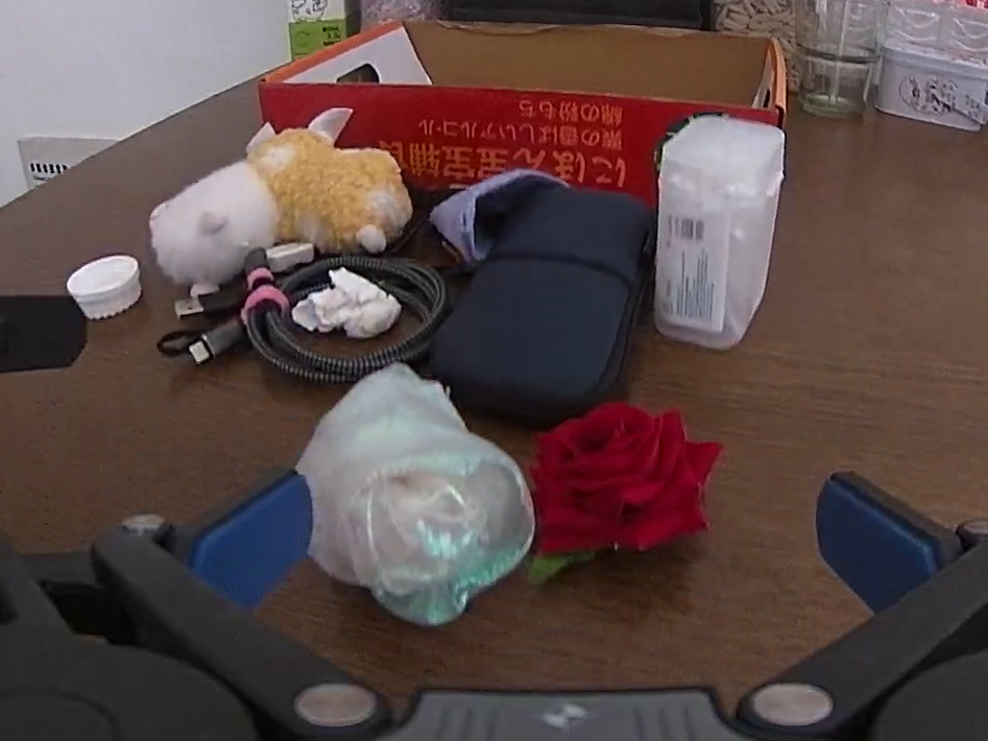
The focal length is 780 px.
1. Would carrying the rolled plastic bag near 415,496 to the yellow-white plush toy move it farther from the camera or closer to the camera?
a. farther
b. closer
a
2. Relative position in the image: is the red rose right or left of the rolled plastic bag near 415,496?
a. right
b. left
a
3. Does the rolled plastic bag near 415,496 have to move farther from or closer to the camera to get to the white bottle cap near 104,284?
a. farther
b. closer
a
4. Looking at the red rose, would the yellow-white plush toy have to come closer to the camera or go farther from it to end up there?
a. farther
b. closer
b
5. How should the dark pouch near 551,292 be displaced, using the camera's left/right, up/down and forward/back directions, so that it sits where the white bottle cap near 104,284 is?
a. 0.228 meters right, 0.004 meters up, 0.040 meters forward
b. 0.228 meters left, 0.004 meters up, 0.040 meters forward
b
